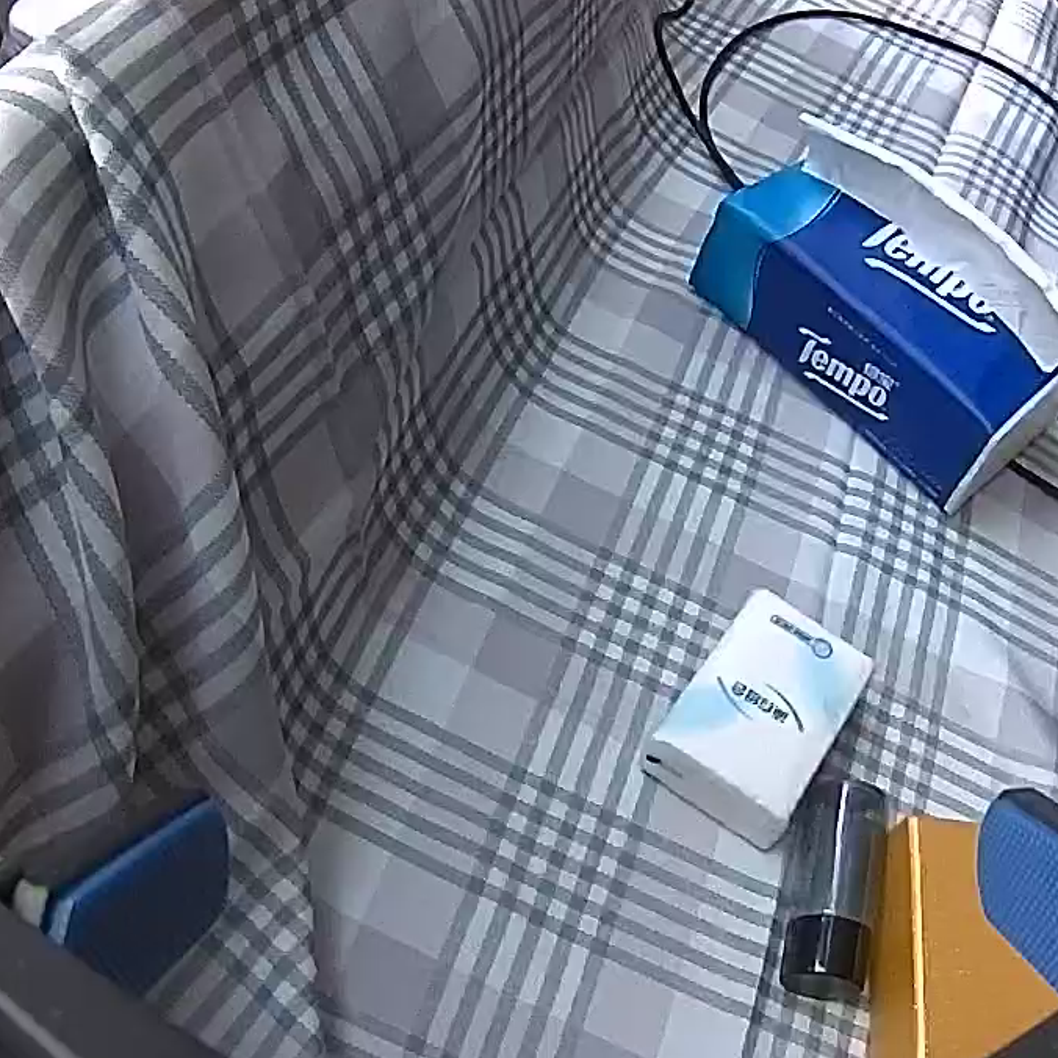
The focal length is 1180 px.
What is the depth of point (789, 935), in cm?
34.8
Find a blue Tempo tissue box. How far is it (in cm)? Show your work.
Pixel: (849, 262)
Edges: (758, 181), (1038, 429)
Size in the image = sqrt((1038 - 758)^2 + (429 - 181)^2) = 374 px
True size: about 16.3 cm
Depth = focal length * true size / size in the image = 1180 * 16.3 / 374 = 51.4 cm
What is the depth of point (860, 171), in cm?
49.0
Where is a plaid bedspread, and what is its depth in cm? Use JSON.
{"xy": [266, 410], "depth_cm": 31.4}
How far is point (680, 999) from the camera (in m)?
0.340
